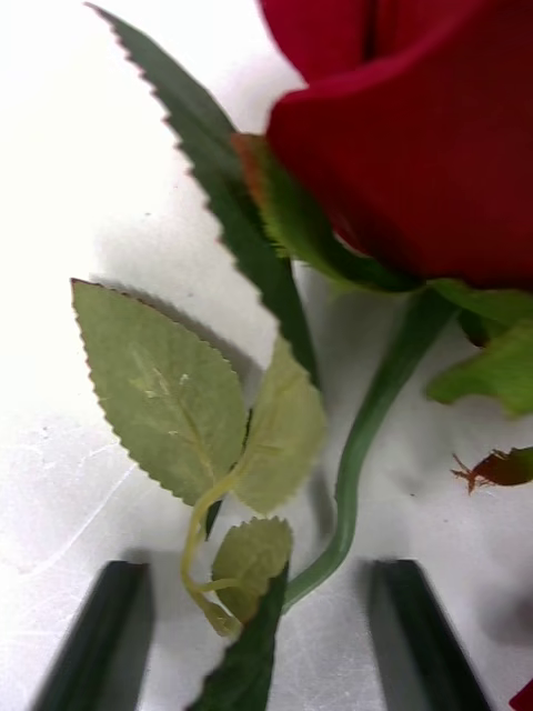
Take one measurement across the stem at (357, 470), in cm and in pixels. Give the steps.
Physical size ~ 7.5 cm
Endpoints: (300, 598), (436, 297)
Apparent size = sqrt((436 - 300)**2 + (598 - 297)**2) = 330 px
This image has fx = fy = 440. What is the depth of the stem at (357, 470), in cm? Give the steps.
Distance from the camera = focal length * physical size / apparent size = 440 * 7.5 / 330 = 10.0 cm
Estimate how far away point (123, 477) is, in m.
0.099
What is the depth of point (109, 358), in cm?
9.4
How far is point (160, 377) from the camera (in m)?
0.094
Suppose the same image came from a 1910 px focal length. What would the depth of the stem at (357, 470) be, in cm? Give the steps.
Distance from the camera = focal length * physical size / apparent size = 1910 * 7.5 / 330 = 43.4 cm
